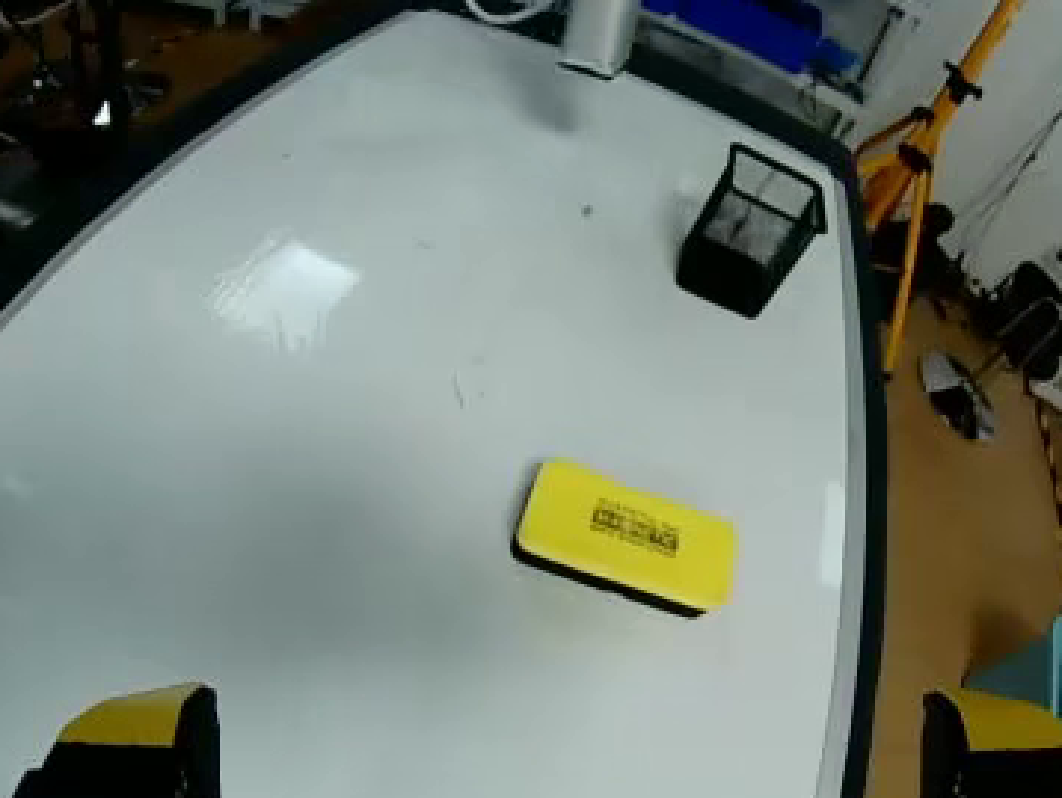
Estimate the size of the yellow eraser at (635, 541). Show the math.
True span ≈ 10.8 cm
Edges: (527, 505), (730, 573)
Apparent span = sqrt((730 - 527)^2 + (573 - 505)^2) = 214 px
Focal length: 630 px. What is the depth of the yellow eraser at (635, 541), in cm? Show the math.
Distance from the camera = focal length * true span / apparent span = 630 * 10.8 / 214 = 31.8 cm
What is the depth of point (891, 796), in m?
1.055
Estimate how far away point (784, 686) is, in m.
0.305
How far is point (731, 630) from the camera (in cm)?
31.7
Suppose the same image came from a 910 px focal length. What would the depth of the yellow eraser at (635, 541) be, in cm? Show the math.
Distance from the camera = focal length * true span / apparent span = 910 * 10.8 / 214 = 45.9 cm
